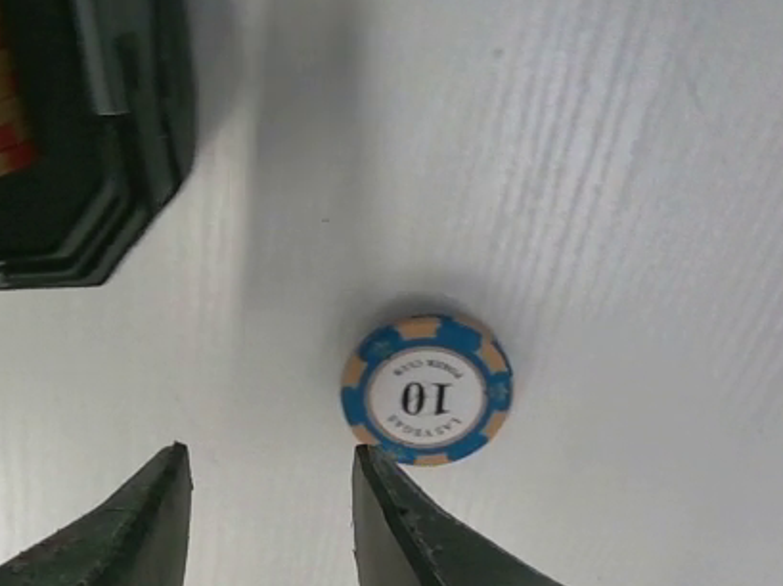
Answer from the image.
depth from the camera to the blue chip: 7.0 in.
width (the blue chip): 1.6 in.
